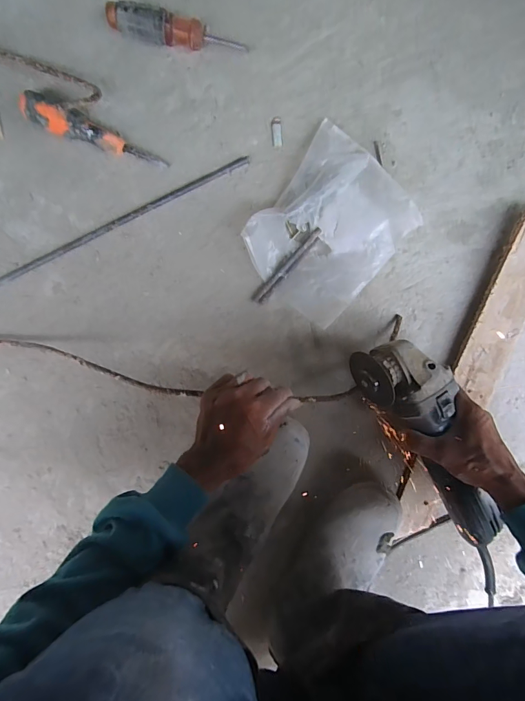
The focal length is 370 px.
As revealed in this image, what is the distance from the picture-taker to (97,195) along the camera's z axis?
466 mm

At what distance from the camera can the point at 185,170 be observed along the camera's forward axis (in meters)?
0.47

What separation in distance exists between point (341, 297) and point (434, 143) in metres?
0.23

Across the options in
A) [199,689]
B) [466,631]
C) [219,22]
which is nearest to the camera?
[199,689]

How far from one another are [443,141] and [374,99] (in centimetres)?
10.0

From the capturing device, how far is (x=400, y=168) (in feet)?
1.55

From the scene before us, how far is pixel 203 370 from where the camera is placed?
49.0cm

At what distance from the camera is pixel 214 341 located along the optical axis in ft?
1.61

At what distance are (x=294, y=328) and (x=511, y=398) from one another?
0.32 meters

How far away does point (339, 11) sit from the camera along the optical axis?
0.45m

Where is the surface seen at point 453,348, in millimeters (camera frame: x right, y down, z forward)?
(258, -3, 497)

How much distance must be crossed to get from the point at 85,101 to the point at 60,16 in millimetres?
138

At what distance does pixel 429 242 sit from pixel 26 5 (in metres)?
0.55

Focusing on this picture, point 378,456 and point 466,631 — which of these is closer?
point 466,631

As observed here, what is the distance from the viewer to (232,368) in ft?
1.61

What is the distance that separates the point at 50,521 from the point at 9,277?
12.61 inches

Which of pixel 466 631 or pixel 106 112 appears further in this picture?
pixel 106 112

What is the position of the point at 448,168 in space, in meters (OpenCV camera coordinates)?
(0.237, -0.231, 0.473)

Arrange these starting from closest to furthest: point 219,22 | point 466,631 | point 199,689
point 199,689 → point 466,631 → point 219,22

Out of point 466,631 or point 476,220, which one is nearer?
point 466,631

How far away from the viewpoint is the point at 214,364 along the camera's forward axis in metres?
0.49

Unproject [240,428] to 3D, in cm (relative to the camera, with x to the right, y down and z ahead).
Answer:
(-2.2, 7.9, 37.4)

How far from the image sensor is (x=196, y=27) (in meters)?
0.42
